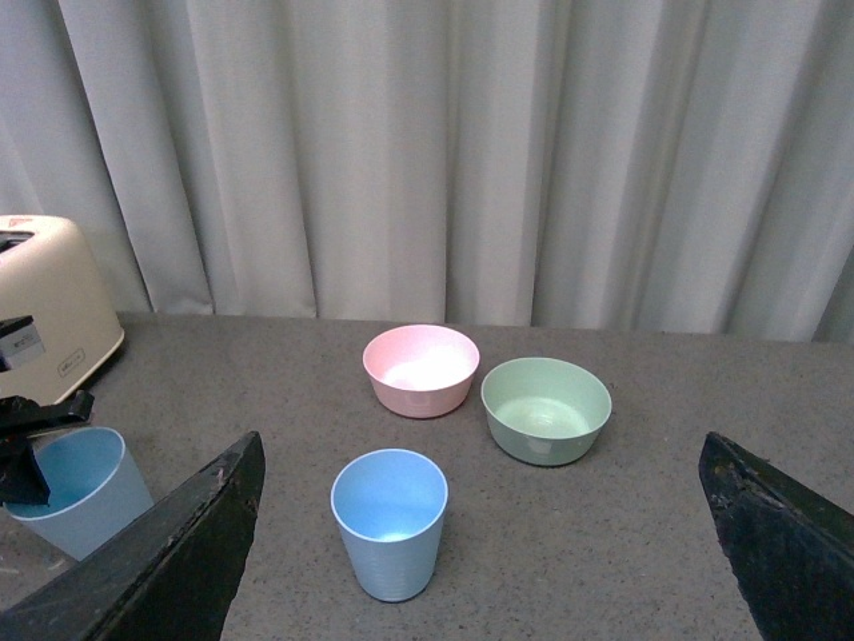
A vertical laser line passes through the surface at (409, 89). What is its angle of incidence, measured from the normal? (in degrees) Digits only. 88
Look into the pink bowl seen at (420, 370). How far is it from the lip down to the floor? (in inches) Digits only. 1.7
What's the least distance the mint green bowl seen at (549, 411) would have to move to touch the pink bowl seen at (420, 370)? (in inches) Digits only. 0.4
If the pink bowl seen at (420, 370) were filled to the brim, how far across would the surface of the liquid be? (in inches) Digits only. 4.4
